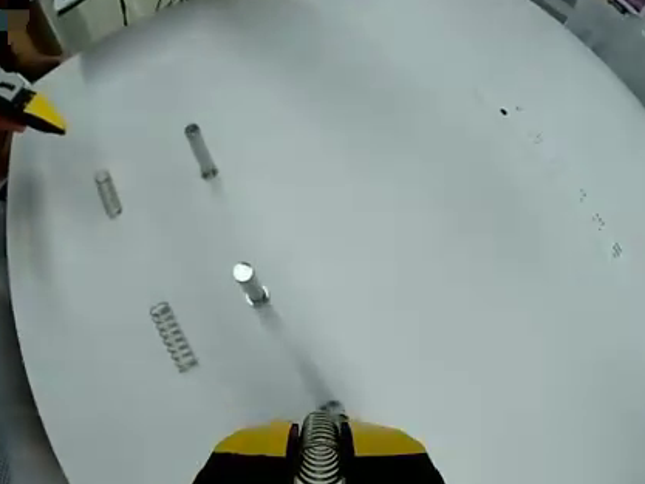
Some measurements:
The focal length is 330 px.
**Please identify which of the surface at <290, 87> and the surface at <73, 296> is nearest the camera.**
the surface at <73, 296>

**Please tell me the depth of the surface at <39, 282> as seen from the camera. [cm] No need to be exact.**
22 centimetres

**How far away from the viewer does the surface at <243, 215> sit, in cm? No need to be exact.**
26 centimetres

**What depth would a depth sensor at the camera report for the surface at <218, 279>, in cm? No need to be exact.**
23 centimetres

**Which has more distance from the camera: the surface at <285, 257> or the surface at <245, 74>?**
the surface at <245, 74>

